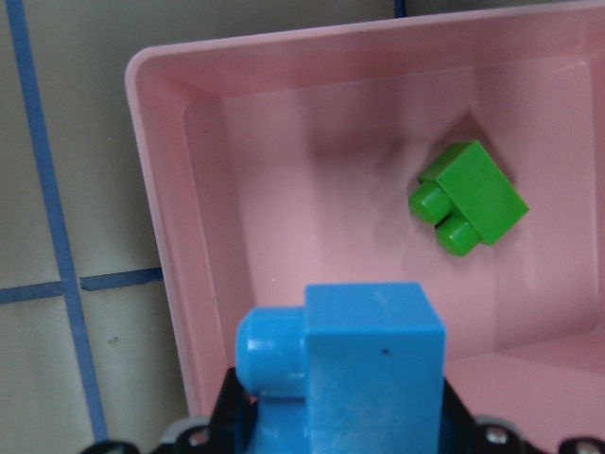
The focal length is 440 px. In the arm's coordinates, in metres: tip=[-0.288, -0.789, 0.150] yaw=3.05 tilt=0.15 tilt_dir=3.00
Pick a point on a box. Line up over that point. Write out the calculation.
Box: at (286, 144)
Spot straight below the gripper: (339, 386)
Error right in the image: about 0.000 m
Error up in the image: about 0.098 m
Image right, in the arm's axes = (cos(yaw), sin(yaw)) = (cos(3.05), sin(3.05)) = (-0.996, 0.091)
Image up, in the arm's axes = (-sin(yaw), cos(yaw)) = (-0.091, -0.996)
Move = error right * image right + error up * image up = 0.000 * (-0.996, 0.091) + 0.098 * (-0.091, -0.996) = (-0.009, -0.098) m
Goal = tip + move = (-0.288, -0.789) + (-0.009, -0.098) = (-0.297, -0.887) m
Length of the move = sqrt((-0.009)^2 + (-0.098)^2) = 0.098 m
Lined up before moving (within 0.02 m)? 0.098 >= 0.02, so no
